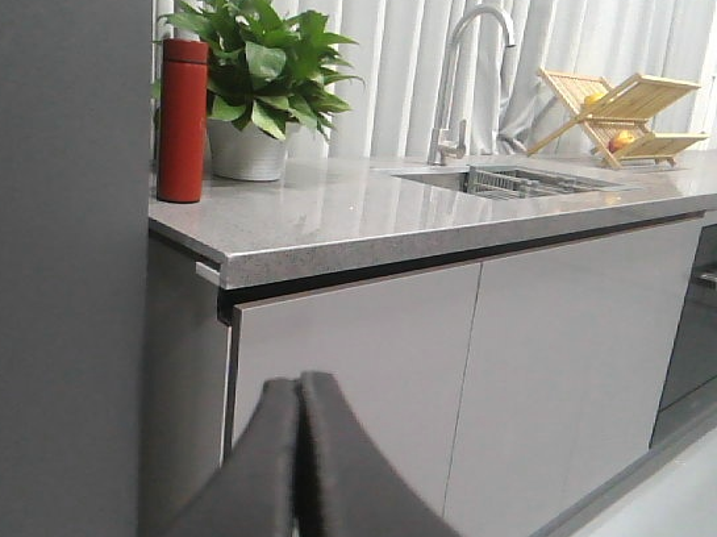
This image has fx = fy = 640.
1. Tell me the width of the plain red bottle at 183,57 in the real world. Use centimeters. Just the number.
6.1
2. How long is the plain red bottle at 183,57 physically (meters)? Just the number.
0.220
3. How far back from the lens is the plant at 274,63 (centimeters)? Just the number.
102.7
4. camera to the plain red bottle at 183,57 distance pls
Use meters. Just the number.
0.865
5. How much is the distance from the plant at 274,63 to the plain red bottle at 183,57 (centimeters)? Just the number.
20.1
